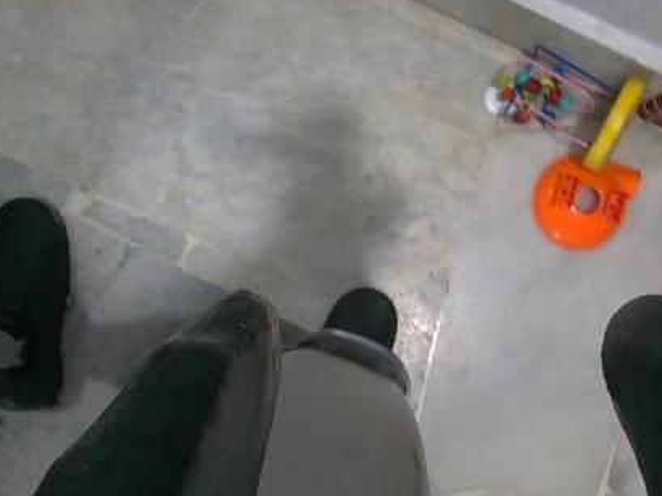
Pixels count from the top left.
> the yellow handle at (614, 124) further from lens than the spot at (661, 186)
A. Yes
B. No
B
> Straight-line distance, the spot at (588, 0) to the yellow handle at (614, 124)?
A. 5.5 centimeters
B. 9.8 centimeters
B
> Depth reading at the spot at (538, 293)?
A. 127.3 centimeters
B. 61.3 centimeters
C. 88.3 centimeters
B
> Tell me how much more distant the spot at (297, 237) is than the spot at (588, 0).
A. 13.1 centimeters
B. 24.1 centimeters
A
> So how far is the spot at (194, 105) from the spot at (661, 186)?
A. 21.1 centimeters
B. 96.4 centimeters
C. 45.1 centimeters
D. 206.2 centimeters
C
